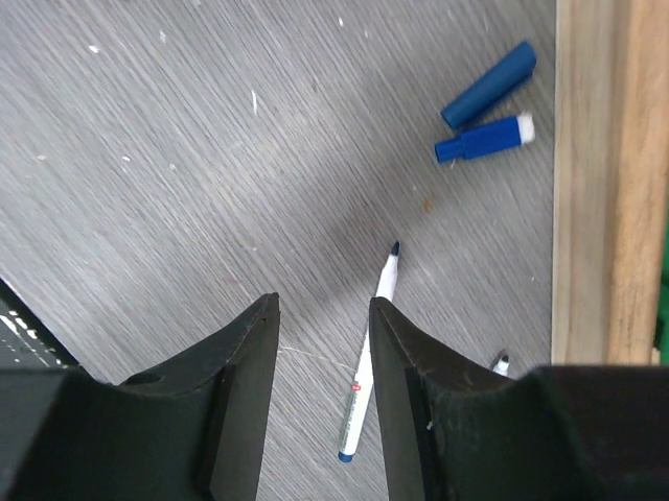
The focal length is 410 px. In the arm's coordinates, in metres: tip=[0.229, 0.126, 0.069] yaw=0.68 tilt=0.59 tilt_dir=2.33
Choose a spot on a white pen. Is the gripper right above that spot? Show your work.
White pen: at (363, 381)
Spot straight below the gripper: (331, 257)
Error right in the image ≈ 0.017 m
Error up in the image ≈ -0.069 m
Image right, in the arm's axes = (cos(yaw), sin(yaw)) = (cos(0.68), sin(0.68)) = (0.778, 0.629)
Image up, in the arm's axes = (-sin(yaw), cos(yaw)) = (-0.629, 0.778)
Move = error right × image right + error up × image up = 0.017 × (0.778, 0.629) + (-0.069) × (-0.629, 0.778) = (0.057, -0.043) m
Goal = tip + move = (0.229, 0.126) + (0.057, -0.043) = (0.286, 0.083) m
Length of the move = √(0.057² + (-0.043)²) = 0.071 m
Lined up (within 0.02 m)? 0.071 ≥ 0.02, so no
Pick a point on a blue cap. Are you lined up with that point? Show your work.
Blue cap: at (512, 72)
Spot straight below the gripper: (331, 257)
Error right in the image ≈ 0.074 m
Error up in the image ≈ 0.084 m
Image right, in the arm's axes = (cos(yaw), sin(yaw)) = (cos(0.68), sin(0.68)) = (0.778, 0.629)
Image up, in the arm's axes = (-sin(yaw), cos(yaw)) = (-0.629, 0.778)
Move = error right × image right + error up × image up = 0.074 × (0.778, 0.629) + 0.084 × (-0.629, 0.778) = (0.005, 0.112) m
Goal = tip + move = (0.229, 0.126) + (0.005, 0.112) = (0.234, 0.238) m
Length of the move = √(0.005² + 0.112²) = 0.112 m
Lined up (within 0.02 m)? 0.112 ≥ 0.02, so no
